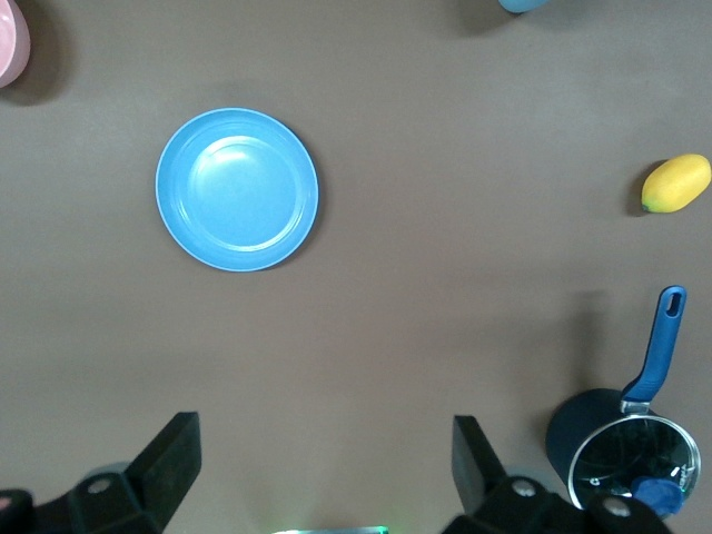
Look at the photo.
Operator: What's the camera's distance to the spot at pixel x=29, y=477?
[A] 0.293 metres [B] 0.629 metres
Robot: [B] 0.629 metres
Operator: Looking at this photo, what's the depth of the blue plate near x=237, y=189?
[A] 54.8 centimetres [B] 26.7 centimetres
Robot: [A] 54.8 centimetres
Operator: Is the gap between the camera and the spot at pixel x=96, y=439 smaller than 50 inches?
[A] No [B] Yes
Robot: [B] Yes
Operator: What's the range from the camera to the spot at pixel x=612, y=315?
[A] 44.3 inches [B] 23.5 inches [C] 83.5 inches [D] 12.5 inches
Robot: [B] 23.5 inches
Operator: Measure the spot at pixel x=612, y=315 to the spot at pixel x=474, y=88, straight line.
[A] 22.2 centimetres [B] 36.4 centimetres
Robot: [B] 36.4 centimetres
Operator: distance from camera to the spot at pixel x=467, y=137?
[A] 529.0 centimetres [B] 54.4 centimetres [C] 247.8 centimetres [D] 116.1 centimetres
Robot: [B] 54.4 centimetres
